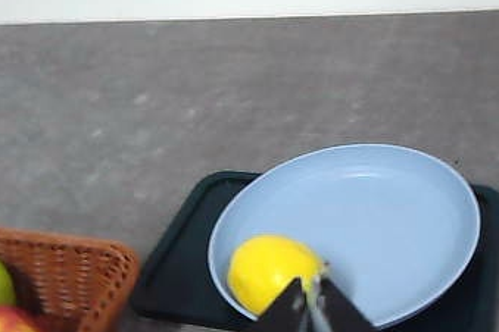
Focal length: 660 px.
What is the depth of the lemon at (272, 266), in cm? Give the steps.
True size ≈ 5.8 cm
Edges: (231, 290), (308, 246)
Apparent size = √((308 − 231)² + (290 − 246)²) = 89 px
Distance = focal length × true size ÷ apparent size = 660 × 5.8 ÷ 89 = 43.0 cm
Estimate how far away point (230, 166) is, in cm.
61.8
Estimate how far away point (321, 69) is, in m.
0.731
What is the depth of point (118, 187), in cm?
62.1
